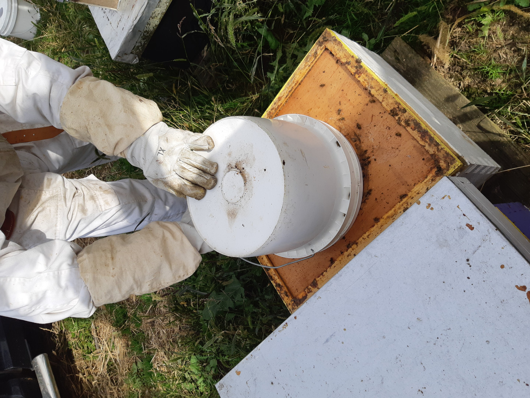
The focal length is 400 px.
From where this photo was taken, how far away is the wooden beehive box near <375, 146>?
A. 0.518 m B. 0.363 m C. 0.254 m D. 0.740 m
D.
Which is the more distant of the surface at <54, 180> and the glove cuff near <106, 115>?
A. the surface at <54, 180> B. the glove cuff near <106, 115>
A.
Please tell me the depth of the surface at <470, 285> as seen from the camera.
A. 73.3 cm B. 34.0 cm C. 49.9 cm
C.
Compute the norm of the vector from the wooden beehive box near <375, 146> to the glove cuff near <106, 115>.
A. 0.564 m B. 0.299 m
A.
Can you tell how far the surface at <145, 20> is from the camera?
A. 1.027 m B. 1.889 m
A.
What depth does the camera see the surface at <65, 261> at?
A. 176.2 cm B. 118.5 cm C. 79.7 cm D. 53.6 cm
C.
